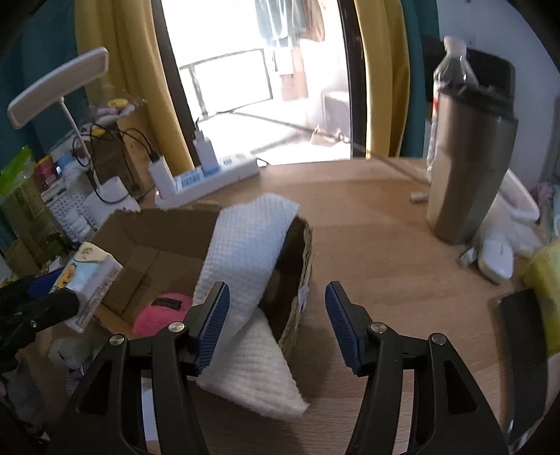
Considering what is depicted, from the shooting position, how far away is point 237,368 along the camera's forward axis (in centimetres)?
9.7

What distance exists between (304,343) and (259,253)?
0.084 metres

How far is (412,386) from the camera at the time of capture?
10.5 centimetres

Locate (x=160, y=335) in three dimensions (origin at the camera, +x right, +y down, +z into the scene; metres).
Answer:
(-0.046, 0.042, 0.068)

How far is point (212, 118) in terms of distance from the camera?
1.786m

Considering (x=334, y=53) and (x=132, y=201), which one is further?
(x=334, y=53)

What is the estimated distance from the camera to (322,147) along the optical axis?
1842 mm

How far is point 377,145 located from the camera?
76.5 cm

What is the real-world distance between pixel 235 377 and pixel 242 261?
2.87 inches

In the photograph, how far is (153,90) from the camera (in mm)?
361

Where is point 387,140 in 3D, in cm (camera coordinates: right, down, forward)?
(45.0, -35.8, 73.5)

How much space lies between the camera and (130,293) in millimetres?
212

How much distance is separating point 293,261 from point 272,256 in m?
0.043

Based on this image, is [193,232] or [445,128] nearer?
[445,128]

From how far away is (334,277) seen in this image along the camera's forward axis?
0.195m

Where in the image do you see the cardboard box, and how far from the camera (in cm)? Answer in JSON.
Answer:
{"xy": [158, 238], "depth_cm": 24.0}

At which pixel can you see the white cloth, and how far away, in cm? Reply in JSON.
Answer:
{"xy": [245, 266], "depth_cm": 13.8}

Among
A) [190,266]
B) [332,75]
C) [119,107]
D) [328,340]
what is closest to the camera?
[328,340]

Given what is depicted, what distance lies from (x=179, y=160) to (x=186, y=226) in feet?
1.249
